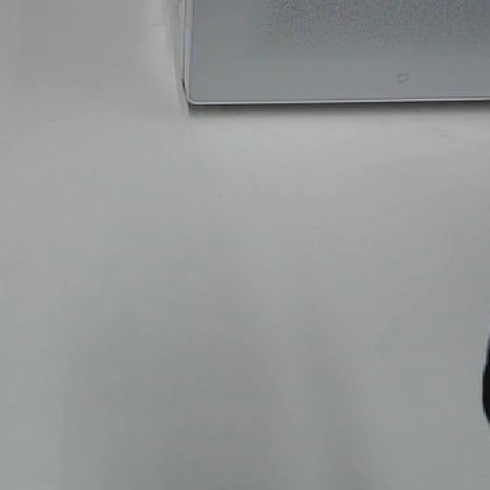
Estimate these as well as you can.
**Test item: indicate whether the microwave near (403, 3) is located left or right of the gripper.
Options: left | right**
right

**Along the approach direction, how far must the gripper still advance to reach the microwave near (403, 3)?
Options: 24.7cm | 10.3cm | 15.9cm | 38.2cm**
38.2cm

